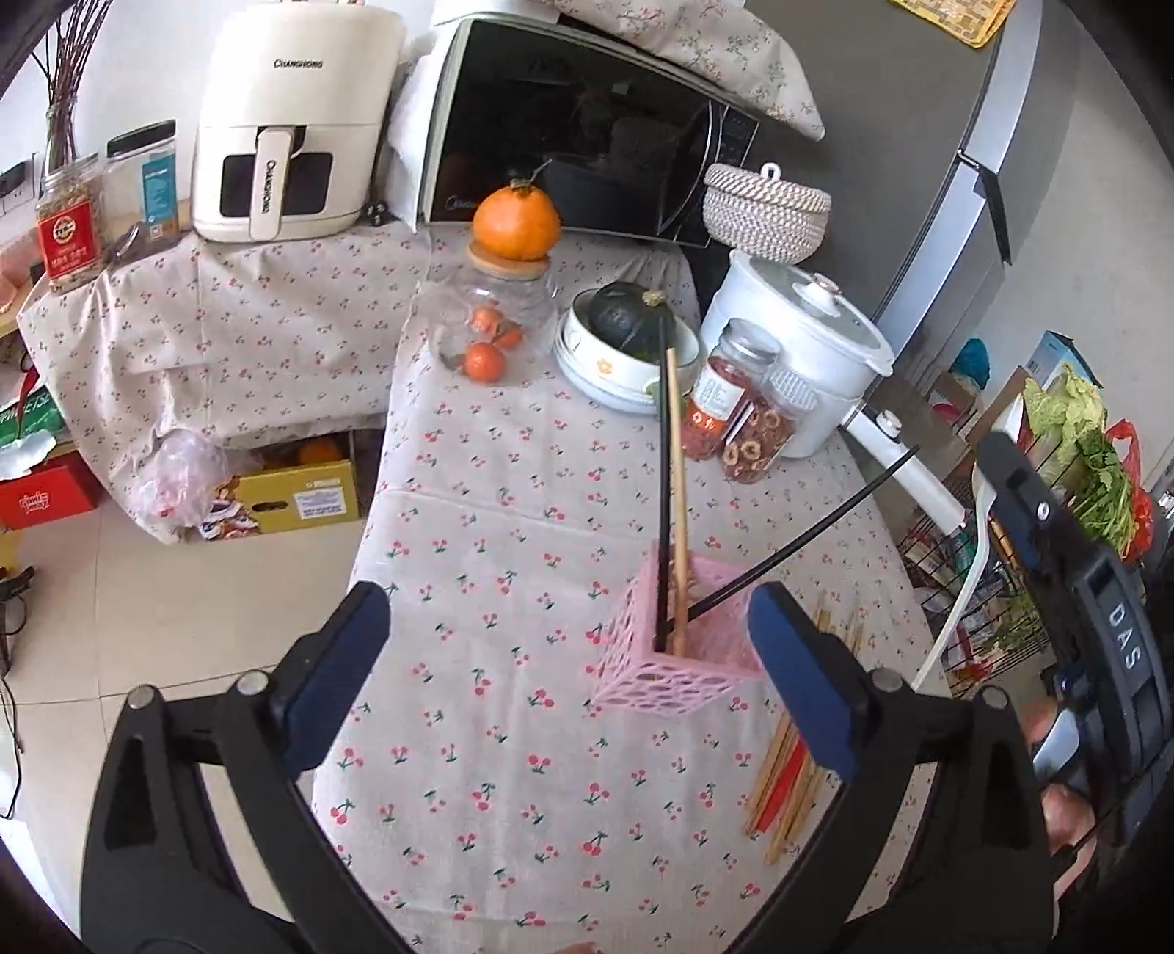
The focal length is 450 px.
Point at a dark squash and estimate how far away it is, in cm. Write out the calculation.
Location: (625, 316)
Edge pixels: (593, 298), (673, 338)
Size in pixels = sqrt((673 - 593)^2 + (338 - 298)^2) = 89 px
Actual size: about 9.5 cm
Depth = focal length * actual size / size in pixels = 450 * 9.5 / 89 = 48.0 cm
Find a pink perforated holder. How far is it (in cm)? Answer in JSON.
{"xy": [642, 680], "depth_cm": 23.1}
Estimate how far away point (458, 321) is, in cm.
40.0
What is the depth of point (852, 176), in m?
0.53
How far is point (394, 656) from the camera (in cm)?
25.6
